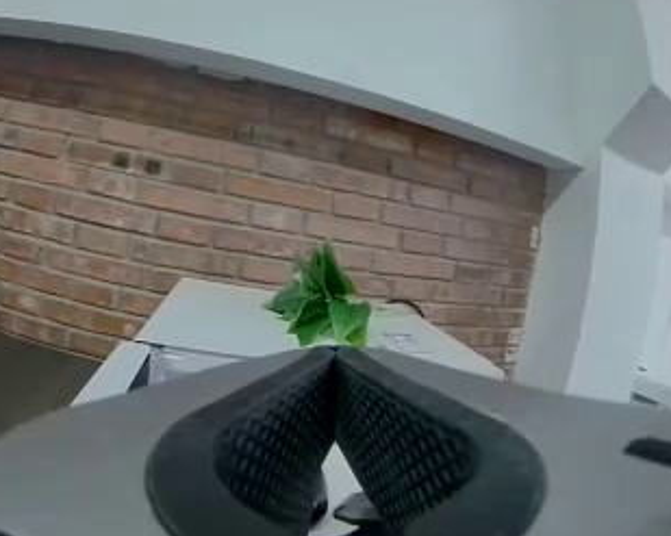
Distance of the brick wall located at (118, 192) from the lens?
Roughly 56.1 centimeters
Which of the spot at pixel (166, 168) or the spot at pixel (474, 274) is the shorter distance from the camera?
The spot at pixel (166, 168)
From the camera, how far is the spot at pixel (602, 207)?
Roughly 65.2 centimeters
From this vantage point, how far off is the spot at pixel (38, 309)?
Roughly 56.2 centimeters
